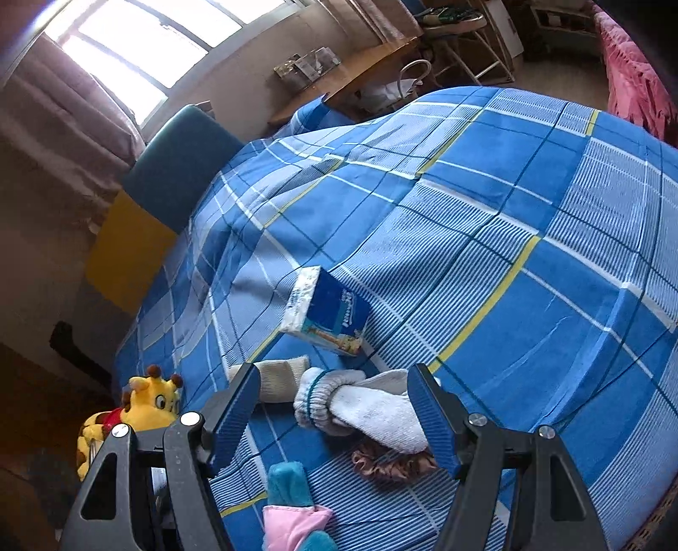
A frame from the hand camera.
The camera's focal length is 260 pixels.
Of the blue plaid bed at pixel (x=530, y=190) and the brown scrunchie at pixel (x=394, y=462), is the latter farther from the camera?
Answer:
No
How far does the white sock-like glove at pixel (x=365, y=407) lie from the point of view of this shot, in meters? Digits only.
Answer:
0.147
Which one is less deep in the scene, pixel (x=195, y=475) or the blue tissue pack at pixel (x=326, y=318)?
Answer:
pixel (x=195, y=475)
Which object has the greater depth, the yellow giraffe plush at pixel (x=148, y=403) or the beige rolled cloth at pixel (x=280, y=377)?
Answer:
yellow giraffe plush
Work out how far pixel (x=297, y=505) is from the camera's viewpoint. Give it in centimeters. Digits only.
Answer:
16.8
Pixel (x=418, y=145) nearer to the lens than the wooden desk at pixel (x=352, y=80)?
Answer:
Yes
